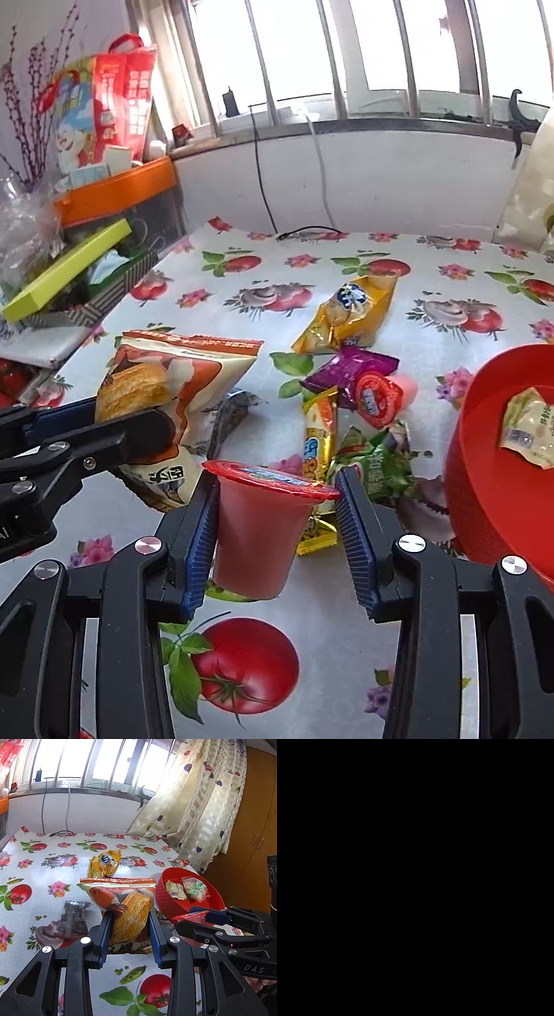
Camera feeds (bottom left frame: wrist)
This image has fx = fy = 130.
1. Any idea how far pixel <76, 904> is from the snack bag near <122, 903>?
15.1 centimetres
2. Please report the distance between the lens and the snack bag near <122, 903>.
10.6 centimetres
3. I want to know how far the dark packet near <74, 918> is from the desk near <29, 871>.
22.2 centimetres
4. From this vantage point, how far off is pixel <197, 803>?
56.1 centimetres
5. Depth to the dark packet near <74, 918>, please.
20.2 centimetres
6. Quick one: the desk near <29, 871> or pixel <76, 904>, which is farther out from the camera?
the desk near <29, 871>
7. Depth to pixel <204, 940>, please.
10.4 centimetres
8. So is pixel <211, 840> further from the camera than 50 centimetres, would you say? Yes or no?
yes
